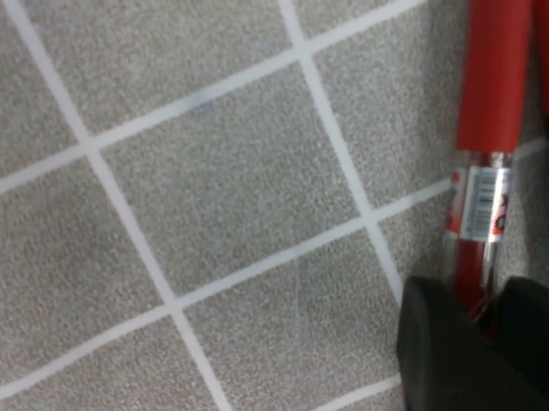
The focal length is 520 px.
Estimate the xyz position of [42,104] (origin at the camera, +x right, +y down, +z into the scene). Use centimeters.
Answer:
(-4.6, -2.2, 10.6)

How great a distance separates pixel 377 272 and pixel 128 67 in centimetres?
7.0

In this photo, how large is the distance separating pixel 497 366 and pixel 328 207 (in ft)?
0.167

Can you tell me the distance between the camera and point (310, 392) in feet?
0.405

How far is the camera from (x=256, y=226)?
0.114 metres

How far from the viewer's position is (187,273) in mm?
115

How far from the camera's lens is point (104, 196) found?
11.1 centimetres

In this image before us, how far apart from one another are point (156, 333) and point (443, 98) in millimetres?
81

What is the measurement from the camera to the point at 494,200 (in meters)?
0.108

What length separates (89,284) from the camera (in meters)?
0.114

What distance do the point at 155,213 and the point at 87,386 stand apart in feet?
0.141

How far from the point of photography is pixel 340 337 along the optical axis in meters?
0.121

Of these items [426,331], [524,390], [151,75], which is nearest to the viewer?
[524,390]

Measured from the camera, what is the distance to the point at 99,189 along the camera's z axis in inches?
4.34

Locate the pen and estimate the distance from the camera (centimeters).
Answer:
[489, 77], 10.3 centimeters

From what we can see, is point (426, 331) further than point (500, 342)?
No

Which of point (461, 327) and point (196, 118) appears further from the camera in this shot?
point (196, 118)

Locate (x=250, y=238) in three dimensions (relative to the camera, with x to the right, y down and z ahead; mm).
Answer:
(-4, 6, 115)
